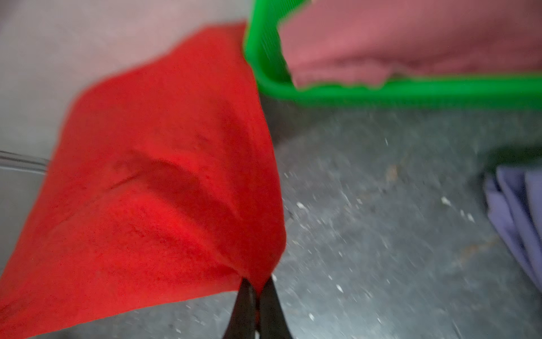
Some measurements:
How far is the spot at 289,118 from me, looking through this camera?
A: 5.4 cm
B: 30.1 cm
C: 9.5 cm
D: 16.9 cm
B

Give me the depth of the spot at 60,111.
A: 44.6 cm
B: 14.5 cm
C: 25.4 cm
A

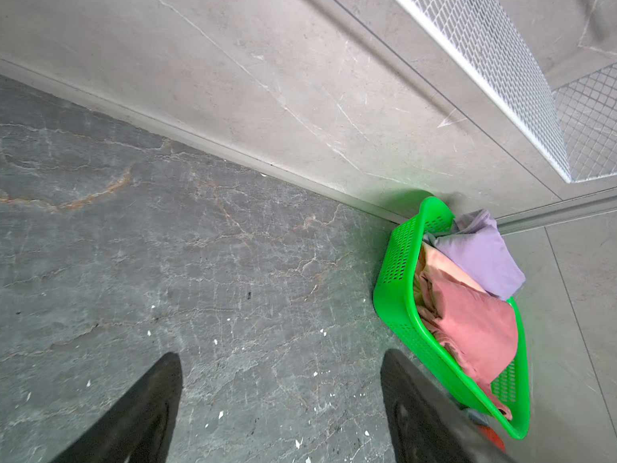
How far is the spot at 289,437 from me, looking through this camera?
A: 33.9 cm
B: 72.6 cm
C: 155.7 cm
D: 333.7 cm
A

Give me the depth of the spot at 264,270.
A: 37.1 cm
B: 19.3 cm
A

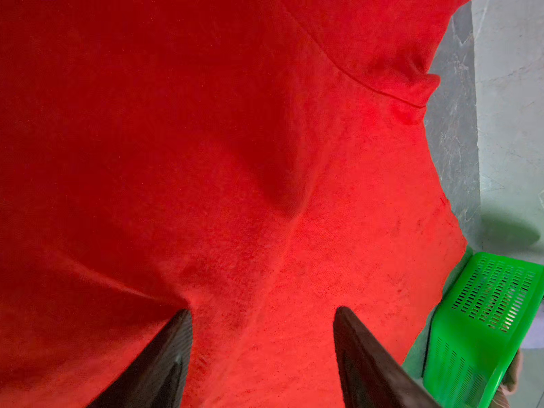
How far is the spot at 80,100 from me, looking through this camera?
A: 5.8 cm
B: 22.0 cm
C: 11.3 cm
A

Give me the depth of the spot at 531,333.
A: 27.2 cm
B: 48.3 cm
B

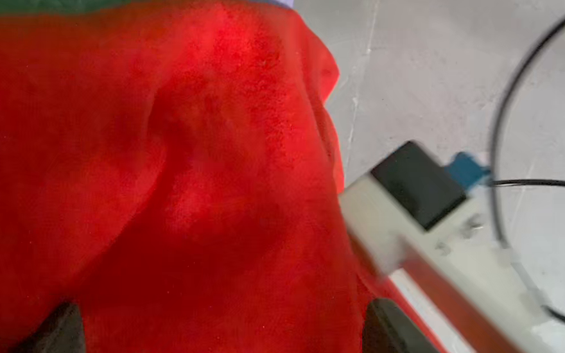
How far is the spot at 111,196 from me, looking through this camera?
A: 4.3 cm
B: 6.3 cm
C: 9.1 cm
C

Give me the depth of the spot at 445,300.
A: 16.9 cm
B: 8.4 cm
A

